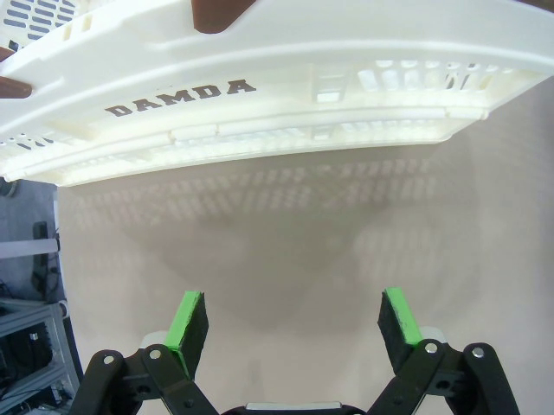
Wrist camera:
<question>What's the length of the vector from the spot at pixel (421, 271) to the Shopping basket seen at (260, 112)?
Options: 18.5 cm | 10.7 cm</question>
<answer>18.5 cm</answer>
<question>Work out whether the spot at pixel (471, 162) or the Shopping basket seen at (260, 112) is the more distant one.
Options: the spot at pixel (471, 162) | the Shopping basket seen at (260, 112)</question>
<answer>the spot at pixel (471, 162)</answer>
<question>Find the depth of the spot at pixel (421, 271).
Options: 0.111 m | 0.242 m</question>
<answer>0.242 m</answer>
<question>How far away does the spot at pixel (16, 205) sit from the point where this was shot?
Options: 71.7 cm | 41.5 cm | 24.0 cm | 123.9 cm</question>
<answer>123.9 cm</answer>
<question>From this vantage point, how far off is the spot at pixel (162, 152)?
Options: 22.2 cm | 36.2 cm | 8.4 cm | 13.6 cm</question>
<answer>22.2 cm</answer>
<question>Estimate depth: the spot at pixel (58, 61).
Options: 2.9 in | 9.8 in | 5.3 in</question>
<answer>2.9 in</answer>
